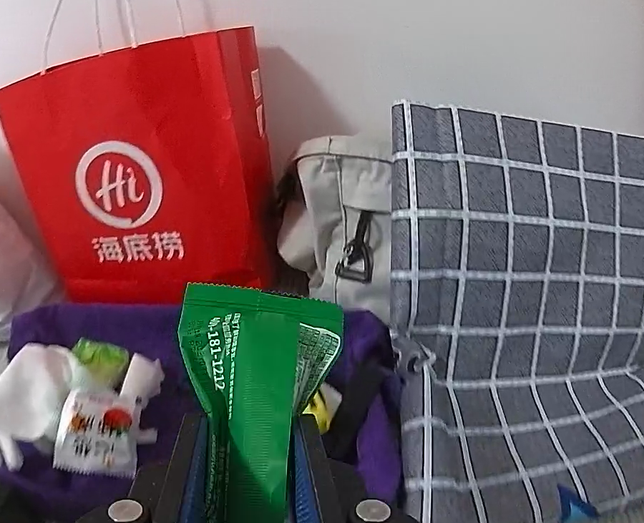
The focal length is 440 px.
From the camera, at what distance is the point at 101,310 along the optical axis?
39.5cm

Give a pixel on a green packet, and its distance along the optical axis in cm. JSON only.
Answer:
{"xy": [255, 373], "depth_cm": 11.8}

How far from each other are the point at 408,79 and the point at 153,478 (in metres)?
0.437

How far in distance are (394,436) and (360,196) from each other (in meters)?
0.193

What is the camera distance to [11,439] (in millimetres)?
243

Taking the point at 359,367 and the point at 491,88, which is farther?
the point at 491,88

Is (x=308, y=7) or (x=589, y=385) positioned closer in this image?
(x=589, y=385)

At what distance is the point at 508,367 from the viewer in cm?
32.6

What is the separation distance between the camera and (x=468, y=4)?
1.246 feet

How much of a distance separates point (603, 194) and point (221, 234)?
1.108 feet

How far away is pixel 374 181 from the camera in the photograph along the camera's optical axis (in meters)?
0.360

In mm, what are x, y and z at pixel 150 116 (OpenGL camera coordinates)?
(-133, 120, -322)

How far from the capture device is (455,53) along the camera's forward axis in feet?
1.339

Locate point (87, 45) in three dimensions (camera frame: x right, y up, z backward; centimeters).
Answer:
(-24.1, 24.6, -39.0)

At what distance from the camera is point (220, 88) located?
315 millimetres

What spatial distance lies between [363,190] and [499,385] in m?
0.193

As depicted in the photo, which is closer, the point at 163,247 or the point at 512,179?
the point at 512,179

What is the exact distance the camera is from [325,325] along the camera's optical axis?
0.470 feet
